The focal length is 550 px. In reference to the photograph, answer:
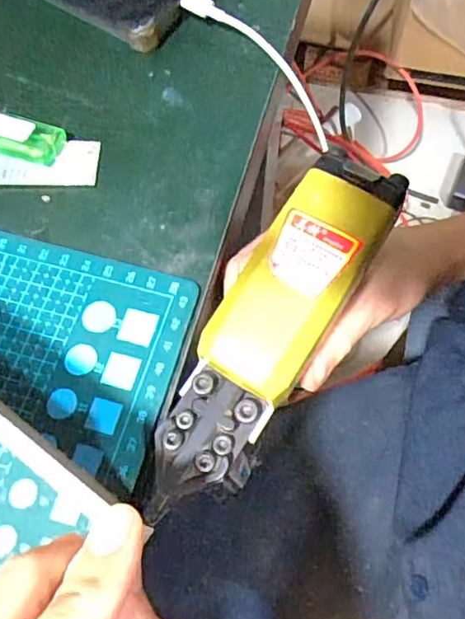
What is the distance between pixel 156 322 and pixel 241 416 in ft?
0.187

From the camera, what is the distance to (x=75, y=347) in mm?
224

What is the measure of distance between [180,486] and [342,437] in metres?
0.227

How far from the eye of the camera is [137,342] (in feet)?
0.739

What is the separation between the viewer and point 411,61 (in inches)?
39.88

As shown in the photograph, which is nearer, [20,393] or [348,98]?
[20,393]

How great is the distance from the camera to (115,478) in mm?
204

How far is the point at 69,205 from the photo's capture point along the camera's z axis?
255mm

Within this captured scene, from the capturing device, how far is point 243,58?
29.1 centimetres

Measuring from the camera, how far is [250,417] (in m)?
0.197

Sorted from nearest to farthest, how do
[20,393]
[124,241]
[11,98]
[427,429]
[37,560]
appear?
[37,560] → [20,393] → [124,241] → [11,98] → [427,429]

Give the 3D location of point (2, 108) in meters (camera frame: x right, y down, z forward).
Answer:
(-0.118, -0.104, 0.280)

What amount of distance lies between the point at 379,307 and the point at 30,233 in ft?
0.528

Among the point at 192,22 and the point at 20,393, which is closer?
the point at 20,393

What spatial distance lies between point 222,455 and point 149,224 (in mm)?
111

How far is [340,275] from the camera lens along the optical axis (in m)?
0.199

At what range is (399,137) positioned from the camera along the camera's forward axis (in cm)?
123.0

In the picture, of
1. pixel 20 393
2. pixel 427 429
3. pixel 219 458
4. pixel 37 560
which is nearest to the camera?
pixel 37 560

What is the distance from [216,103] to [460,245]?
0.153 m

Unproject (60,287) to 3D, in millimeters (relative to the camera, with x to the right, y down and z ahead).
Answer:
(-73, -10, 236)

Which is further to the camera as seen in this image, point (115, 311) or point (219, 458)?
point (115, 311)

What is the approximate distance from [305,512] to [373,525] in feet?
0.147

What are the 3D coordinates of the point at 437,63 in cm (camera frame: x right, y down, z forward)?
(39.0, -46.9, 100.2)
